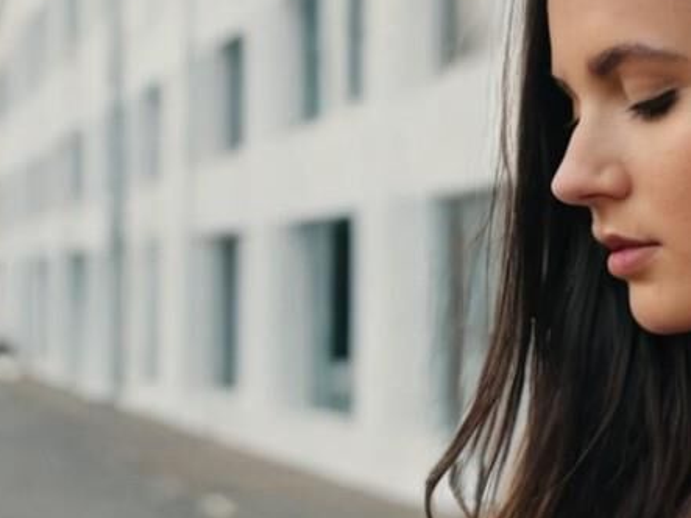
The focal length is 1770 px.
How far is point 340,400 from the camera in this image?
2072 centimetres

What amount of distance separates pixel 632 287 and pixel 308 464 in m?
19.7

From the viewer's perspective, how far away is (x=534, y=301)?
78.2 inches

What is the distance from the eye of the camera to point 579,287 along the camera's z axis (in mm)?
1976

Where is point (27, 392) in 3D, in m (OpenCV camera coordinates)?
(-7.70, 3.23, 42.89)

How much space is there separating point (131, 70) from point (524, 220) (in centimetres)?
3272

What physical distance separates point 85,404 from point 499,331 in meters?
34.1

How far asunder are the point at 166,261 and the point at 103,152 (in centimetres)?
1026

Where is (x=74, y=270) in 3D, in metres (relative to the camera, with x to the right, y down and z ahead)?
(-7.24, 0.32, 47.35)

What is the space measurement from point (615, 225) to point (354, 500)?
1535 cm

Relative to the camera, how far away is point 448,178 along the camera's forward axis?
1672 centimetres

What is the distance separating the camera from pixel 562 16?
5.03 feet

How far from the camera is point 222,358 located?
27.1 meters

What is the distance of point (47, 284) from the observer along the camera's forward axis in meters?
52.8

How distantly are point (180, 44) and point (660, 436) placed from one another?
27887 millimetres

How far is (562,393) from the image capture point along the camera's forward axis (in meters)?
2.00

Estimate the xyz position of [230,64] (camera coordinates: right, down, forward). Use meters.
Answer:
(-1.76, -2.96, 27.10)

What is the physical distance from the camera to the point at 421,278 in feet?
58.0
